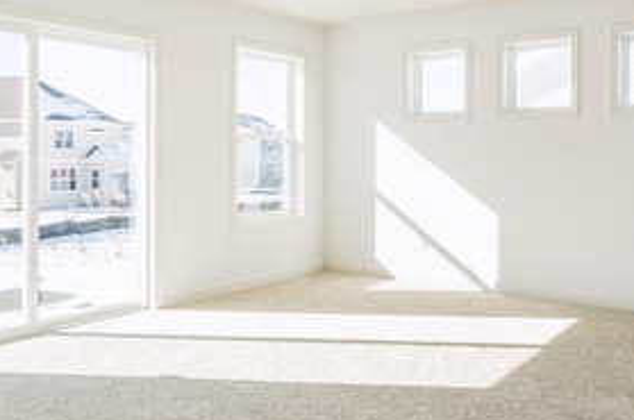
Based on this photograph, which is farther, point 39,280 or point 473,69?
point 473,69

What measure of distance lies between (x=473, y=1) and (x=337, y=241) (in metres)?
2.58

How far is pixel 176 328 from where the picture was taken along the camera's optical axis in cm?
488

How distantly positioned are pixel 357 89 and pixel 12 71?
3.14m

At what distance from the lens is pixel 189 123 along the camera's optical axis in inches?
219

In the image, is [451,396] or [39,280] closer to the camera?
[451,396]

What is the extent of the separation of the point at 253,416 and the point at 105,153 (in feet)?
8.21

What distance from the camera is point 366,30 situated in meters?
6.53

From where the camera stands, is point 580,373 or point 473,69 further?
point 473,69

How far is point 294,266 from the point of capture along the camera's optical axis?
670cm

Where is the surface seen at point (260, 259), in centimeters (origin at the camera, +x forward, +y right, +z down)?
(633, -48, 41)

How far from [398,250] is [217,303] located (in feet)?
5.81

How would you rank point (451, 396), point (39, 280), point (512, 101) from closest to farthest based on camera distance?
1. point (451, 396)
2. point (39, 280)
3. point (512, 101)

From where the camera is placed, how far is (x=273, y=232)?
646cm

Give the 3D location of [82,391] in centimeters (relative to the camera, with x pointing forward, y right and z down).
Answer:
(366, -112, 85)

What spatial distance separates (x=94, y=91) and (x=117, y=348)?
1749 millimetres

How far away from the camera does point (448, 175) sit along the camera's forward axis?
20.1 ft

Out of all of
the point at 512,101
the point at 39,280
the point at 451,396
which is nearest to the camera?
the point at 451,396

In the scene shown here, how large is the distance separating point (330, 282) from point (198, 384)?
9.02 ft

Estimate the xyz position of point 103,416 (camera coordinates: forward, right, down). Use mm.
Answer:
(3337, -926, 884)

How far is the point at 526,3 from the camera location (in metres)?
5.58

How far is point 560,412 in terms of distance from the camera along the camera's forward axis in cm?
331

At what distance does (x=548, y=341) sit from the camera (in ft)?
14.6
